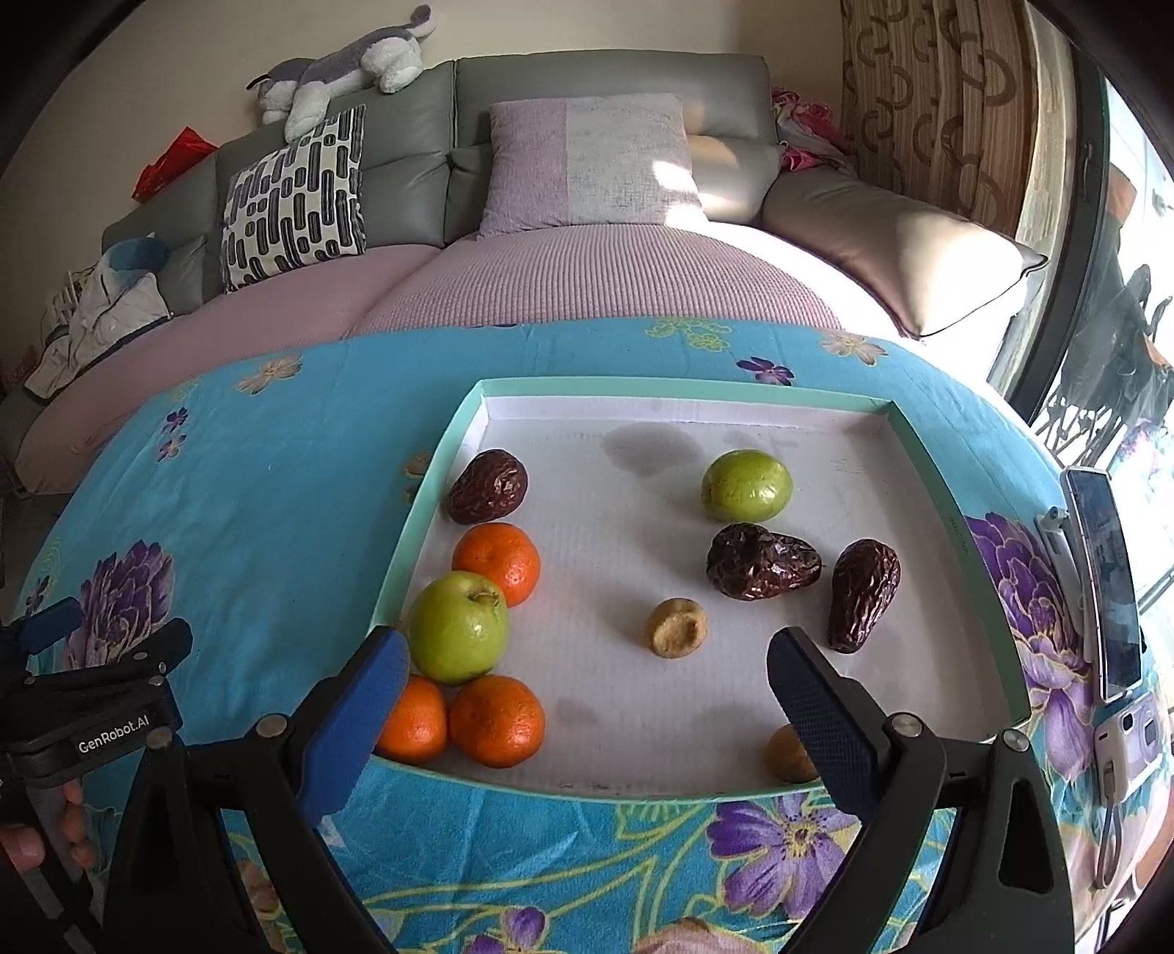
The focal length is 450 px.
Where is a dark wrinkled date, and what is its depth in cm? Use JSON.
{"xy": [487, 486], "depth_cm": 22.2}
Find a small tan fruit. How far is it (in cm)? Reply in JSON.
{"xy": [787, 756], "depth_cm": 13.7}
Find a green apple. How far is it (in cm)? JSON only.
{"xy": [459, 624], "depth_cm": 15.1}
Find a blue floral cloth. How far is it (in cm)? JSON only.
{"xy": [279, 478], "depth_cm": 27.7}
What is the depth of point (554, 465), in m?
0.267
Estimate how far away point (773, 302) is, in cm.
46.4
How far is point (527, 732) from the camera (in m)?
0.142
